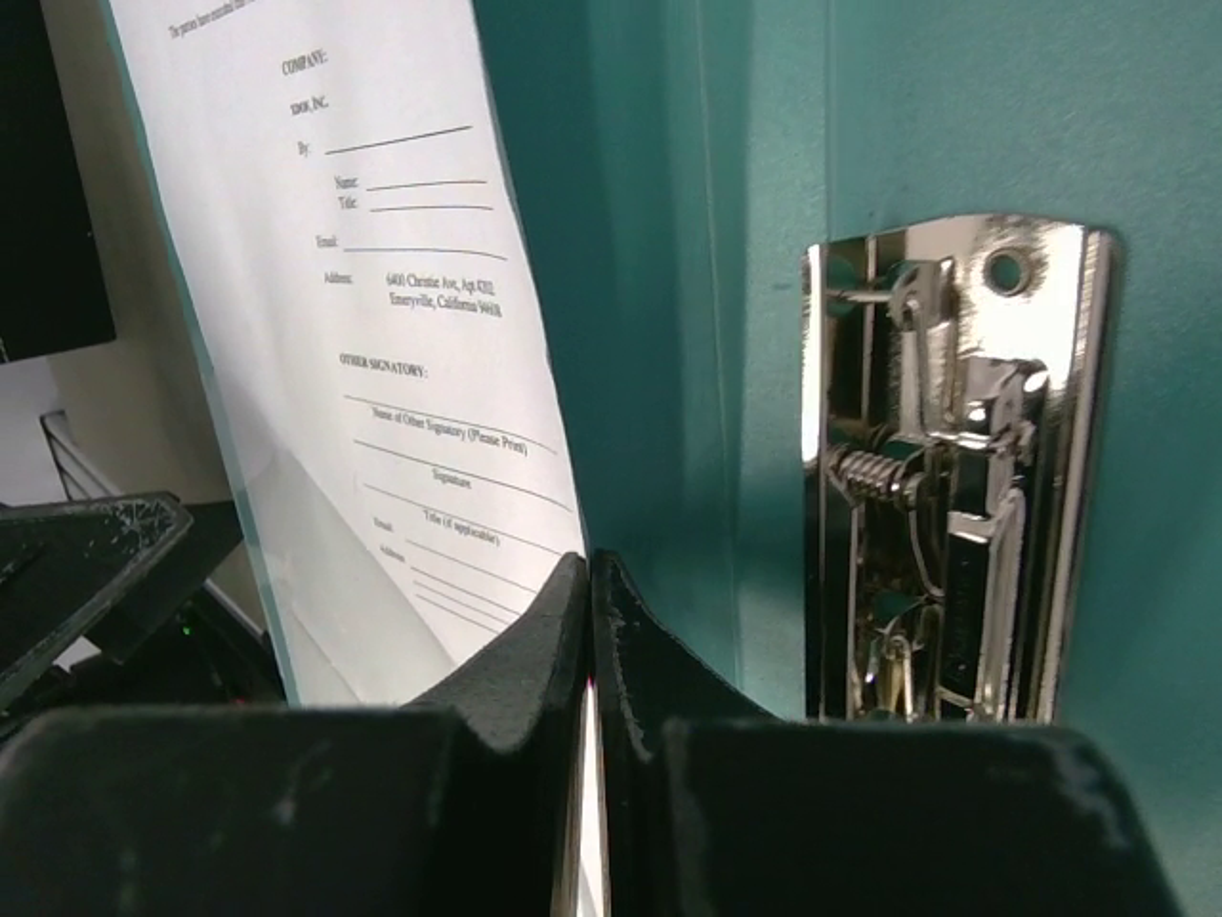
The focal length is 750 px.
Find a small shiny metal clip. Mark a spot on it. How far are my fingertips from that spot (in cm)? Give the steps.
Where the fingertips would meet: at (589, 563), depth ~ 14.9 cm
Small shiny metal clip: at (951, 333), depth ~ 9.4 cm
Forward = object depth - fingertip depth = 9.4 - 14.9 = -5.5 cm
Right of the fingertips ~ 4.7 cm
Down from the fingertips ~ -3.6 cm
Distance = sqrt(forward**2 + right**2 + down**2) = sqrt((-5.5)**2 + 4.7**2 + (-3.6)**2) = 8.1 cm
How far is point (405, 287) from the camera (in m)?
0.17
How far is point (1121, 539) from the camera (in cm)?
9.0
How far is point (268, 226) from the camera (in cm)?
20.9
